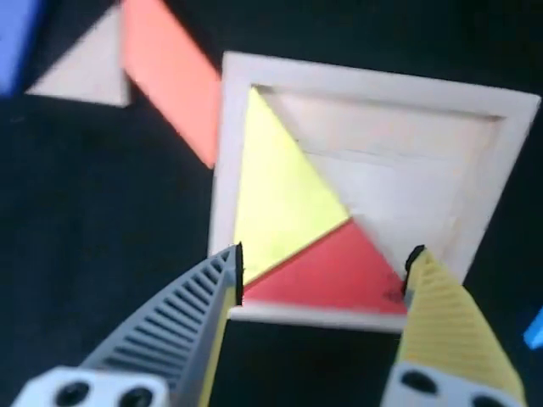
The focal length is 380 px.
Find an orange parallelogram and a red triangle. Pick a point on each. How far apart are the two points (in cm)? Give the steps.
Orange parallelogram: pixel (169, 81), depth ≈ 14.6 cm
Red triangle: pixel (331, 275), depth ≈ 18.4 cm
Gap across the image ≈ 10.5 cm
Depth gap = 18.4 − 14.6 = 3.8 cm
Total distance = √(gap across the image² + depth gap²) = √(10.5² + 3.8²) = 11.2 cm
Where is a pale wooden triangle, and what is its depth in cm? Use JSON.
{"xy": [86, 73], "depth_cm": 14.5}
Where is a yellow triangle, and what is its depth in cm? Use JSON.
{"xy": [280, 203], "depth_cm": 16.9}
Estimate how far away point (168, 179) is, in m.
0.168
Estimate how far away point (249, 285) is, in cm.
18.7
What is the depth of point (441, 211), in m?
0.174
